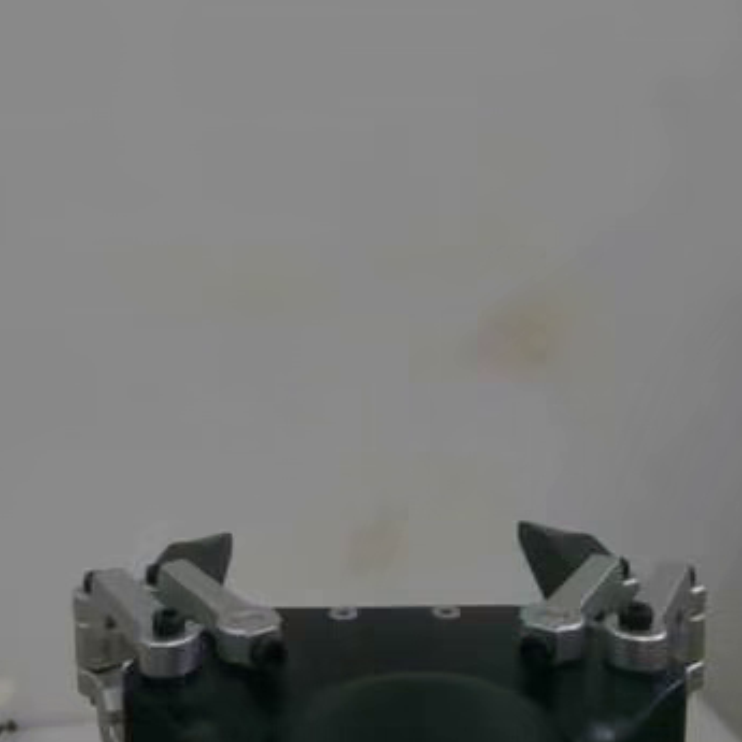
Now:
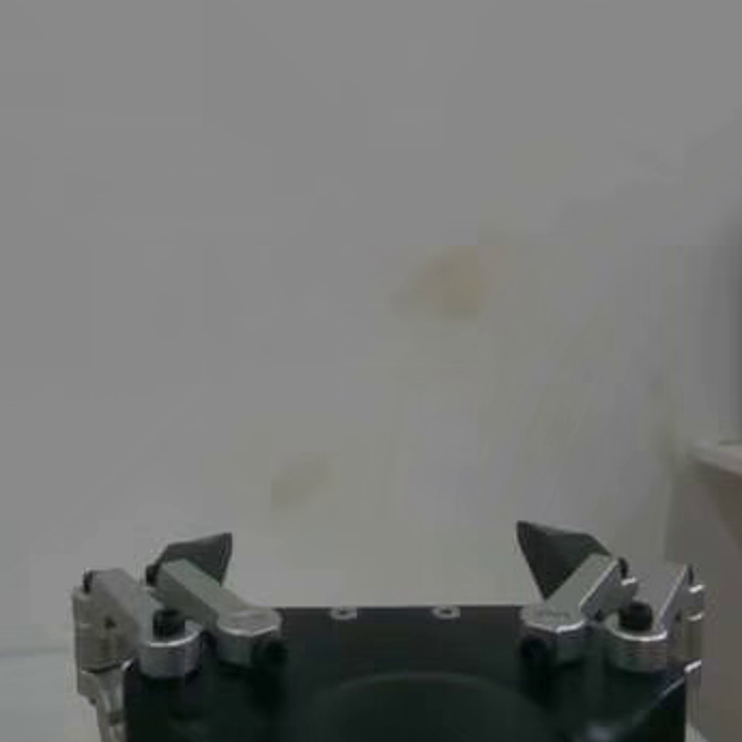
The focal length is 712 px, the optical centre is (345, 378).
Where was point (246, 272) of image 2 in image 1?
[316, 334]
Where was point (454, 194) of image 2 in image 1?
[524, 242]
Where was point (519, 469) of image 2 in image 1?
[610, 523]
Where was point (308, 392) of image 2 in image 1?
[384, 451]
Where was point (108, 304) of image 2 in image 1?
[184, 374]
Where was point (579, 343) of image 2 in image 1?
[668, 387]
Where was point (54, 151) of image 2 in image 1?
[129, 231]
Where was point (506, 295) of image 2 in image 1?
[585, 342]
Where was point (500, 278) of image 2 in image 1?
[577, 324]
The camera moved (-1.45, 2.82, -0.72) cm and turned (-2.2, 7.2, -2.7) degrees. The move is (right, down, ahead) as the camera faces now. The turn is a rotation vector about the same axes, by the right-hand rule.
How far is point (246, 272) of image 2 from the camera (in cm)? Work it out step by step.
In image 1: (316, 334)
Lens distortion: small
Without the rotation = (316, 334) rotated by (2.2, -7.2, 2.7) degrees = (228, 302)
Disparity in y = 302 - 272 = 30 px
Pixels from centre = 302 - 378 = -76 px
Depth = (focal length * move down - pixels from centre * move ahead) / disparity = (712 * 2.82 - (-76) * (-0.72)) / 30 = (2007.84 - 54.72) / 30 = 1953.12 / 30 = 65.1 cm
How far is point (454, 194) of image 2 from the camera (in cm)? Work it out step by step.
In image 1: (524, 242)
Lens distortion: small
Without the rotation = (524, 242) rotated by (2.2, -7.2, 2.7) degrees = (439, 223)
Disparity in y = 223 - 194 = 29 px
Pixels from centre = 223 - 378 = -155 px
Depth = (focal length * move down - pixels from centre * move ahead) / disparity = (712 * 2.82 - (-155) * (-0.72)) / 29 = (2007.84 - 111.6) / 29 = 1896.24 / 29 = 65.4 cm
